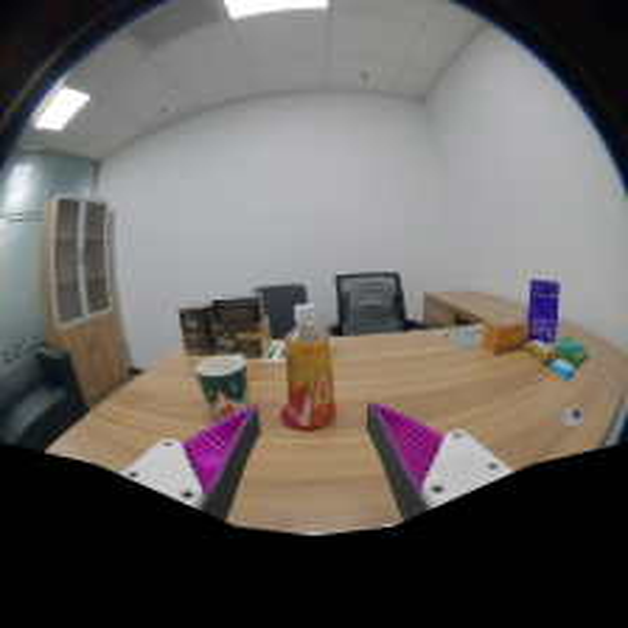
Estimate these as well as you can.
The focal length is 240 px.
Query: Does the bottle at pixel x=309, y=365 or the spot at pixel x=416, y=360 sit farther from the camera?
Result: The spot at pixel x=416, y=360, by depth.
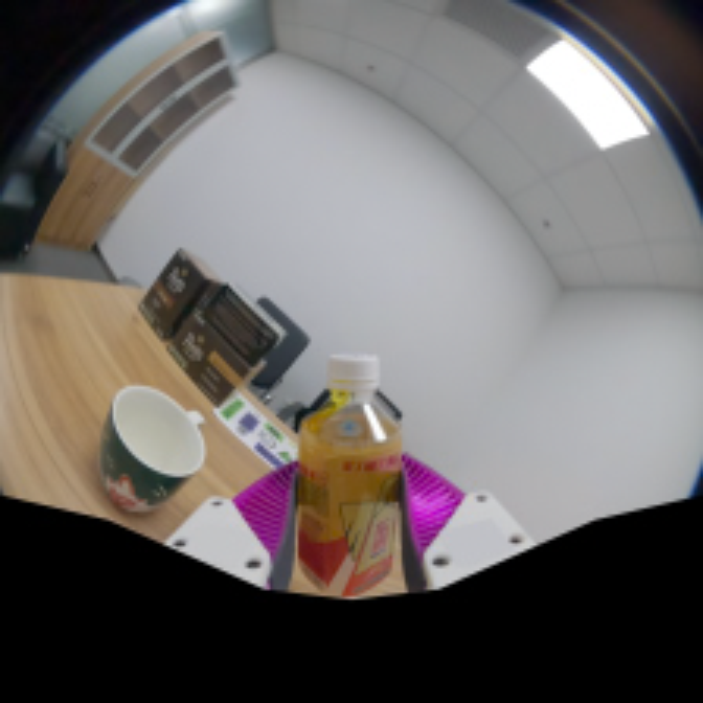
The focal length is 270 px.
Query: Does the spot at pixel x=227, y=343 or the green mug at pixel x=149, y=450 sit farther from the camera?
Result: The spot at pixel x=227, y=343, by depth.
